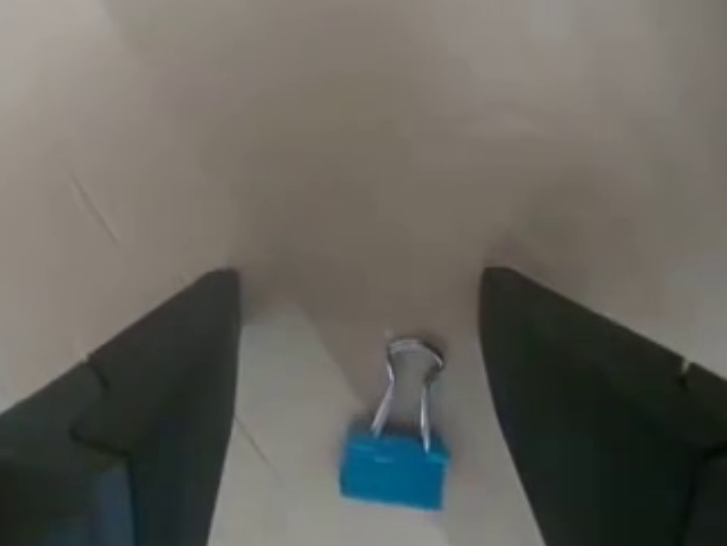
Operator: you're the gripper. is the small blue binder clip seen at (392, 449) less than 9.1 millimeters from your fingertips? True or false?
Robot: false
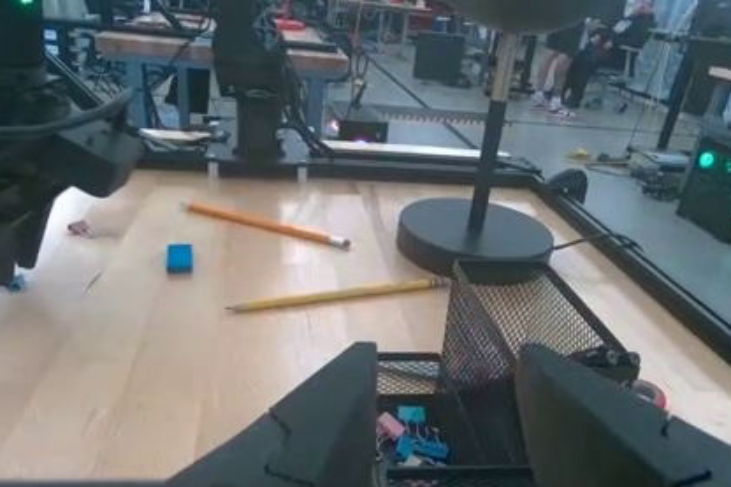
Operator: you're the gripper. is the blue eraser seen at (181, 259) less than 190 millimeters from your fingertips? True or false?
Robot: false
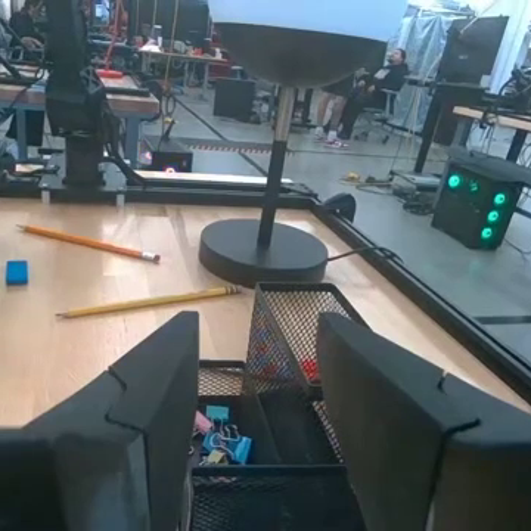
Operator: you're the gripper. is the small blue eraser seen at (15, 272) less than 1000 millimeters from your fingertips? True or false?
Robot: true
